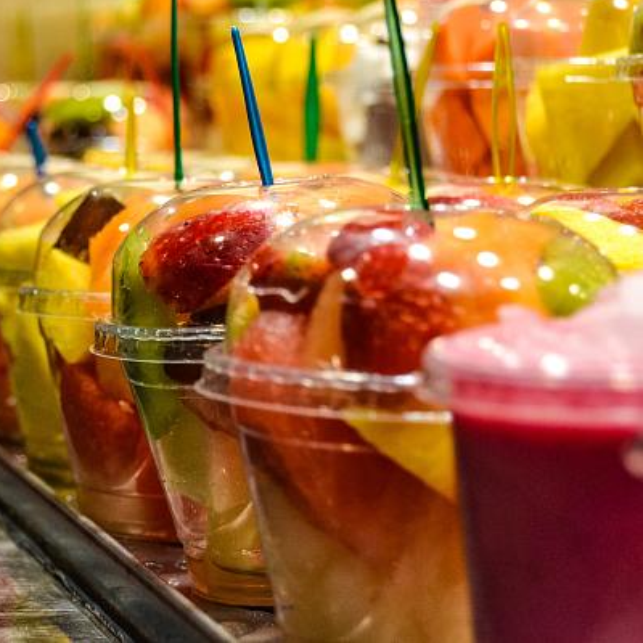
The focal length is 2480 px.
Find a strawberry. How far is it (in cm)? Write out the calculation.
Location: (388, 293)
Endpoints: (378, 214), (396, 373)
Span in pixels = √((396 − 378)² + (373 − 214)²) = 160 px
Real span ≈ 3.8 cm
Distance from the camera = focal length × real span ÷ span in pixels = 2480 × 3.8 ÷ 160 = 58.9 cm
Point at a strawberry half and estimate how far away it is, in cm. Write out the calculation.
Location: (203, 256)
Endpoints: (151, 290), (267, 214)
Span in pixels = √((267 − 151)² + (290 − 214)²) = 139 px
Real span ≈ 3.9 cm
Distance from the camera = focal length × real span ÷ span in pixels = 2480 × 3.9 ÷ 139 = 69.6 cm
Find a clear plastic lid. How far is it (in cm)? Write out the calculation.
Location: (399, 286)
Endpoints: (229, 315), (595, 251)
Span in pixels = √((595 − 229)² + (315 − 251)²) = 372 px
Real span ≈ 8.9 cm
Distance from the camera = focal length × real span ÷ span in pixels = 2480 × 8.9 ÷ 372 = 59.3 cm
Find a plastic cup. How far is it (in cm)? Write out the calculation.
Location: (370, 405)
Endpoints: (312, 637), (418, 212)
Span in pixels = √((418 − 312)² + (637 − 212)²) = 438 px
Real span ≈ 10.5 cm
Distance from the camera = focal length × real span ÷ span in pixels = 2480 × 10.5 ÷ 438 = 59.5 cm
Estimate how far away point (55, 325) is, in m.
0.839
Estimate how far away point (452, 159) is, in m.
0.969
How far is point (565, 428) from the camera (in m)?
0.524
